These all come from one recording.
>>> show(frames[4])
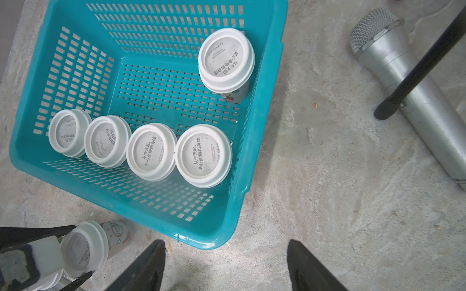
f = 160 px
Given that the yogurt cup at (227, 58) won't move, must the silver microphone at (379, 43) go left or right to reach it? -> left
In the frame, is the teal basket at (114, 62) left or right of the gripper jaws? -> left
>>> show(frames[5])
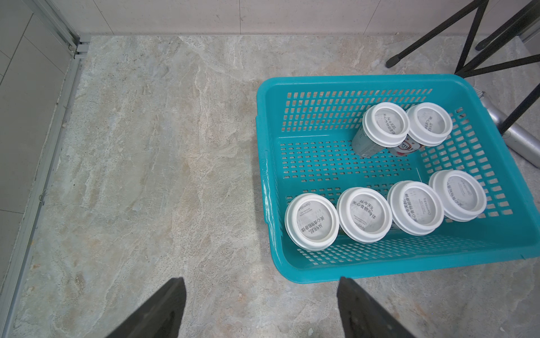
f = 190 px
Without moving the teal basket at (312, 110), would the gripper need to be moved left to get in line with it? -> no
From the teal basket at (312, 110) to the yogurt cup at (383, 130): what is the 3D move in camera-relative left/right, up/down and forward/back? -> right by 9.9 centimetres; down by 4.0 centimetres; back by 3.6 centimetres
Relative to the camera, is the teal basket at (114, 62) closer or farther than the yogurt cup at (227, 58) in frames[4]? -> farther
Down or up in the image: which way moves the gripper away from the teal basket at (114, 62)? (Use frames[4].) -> down
